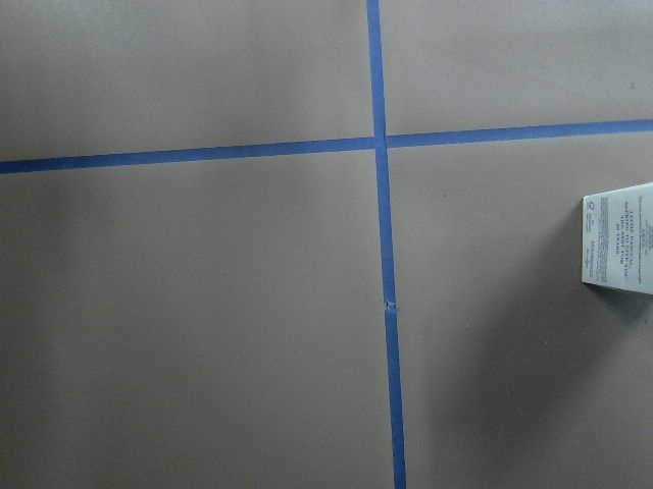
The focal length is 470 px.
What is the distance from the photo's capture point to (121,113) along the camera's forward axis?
1.268 ft

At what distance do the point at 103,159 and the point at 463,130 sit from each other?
29.3 cm

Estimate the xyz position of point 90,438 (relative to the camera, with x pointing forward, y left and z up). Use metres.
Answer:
(0.395, 0.198, -0.160)

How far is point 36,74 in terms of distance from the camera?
1.270ft

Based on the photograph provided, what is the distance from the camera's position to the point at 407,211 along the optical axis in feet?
1.261

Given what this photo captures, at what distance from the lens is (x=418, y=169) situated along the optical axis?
1.257 ft

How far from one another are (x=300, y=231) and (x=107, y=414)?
0.221 meters

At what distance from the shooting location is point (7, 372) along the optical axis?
0.395 meters

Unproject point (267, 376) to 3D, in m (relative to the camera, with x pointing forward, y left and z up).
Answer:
(0.391, 0.049, -0.106)

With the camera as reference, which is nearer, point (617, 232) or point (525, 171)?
point (617, 232)

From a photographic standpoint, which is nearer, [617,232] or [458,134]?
[617,232]

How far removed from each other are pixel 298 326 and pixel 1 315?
0.248m

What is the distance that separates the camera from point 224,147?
0.386 m

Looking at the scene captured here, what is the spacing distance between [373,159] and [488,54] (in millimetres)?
123

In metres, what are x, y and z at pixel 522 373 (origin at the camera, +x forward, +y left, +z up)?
(0.386, -0.159, -0.103)

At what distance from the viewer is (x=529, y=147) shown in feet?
1.249

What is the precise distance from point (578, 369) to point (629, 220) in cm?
13.4

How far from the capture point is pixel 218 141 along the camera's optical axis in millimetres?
386

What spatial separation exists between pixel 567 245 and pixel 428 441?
196 millimetres

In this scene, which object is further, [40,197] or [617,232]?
[40,197]

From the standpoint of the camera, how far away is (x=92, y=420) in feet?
1.295
